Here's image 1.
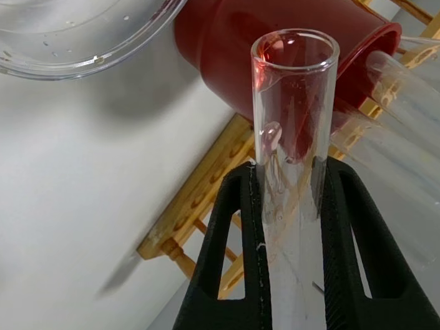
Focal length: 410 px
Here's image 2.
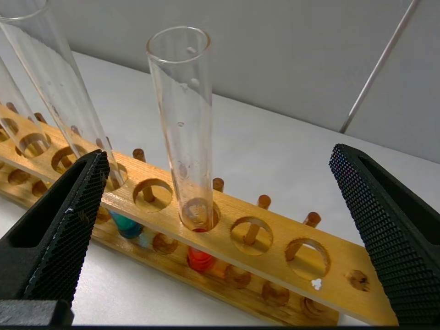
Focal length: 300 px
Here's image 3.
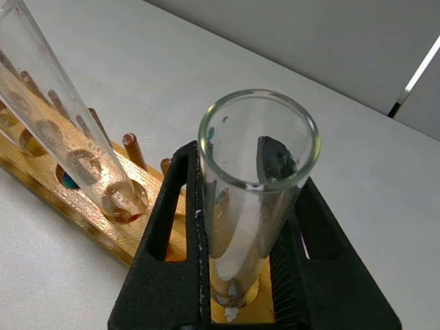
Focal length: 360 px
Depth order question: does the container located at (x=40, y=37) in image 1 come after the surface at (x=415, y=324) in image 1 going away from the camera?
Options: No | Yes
Yes

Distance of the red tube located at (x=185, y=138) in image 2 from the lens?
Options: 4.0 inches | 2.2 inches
4.0 inches

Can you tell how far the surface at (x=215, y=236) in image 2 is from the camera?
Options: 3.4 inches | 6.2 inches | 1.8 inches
6.2 inches

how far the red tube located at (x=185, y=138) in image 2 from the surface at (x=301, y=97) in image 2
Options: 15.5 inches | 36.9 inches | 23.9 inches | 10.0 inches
10.0 inches

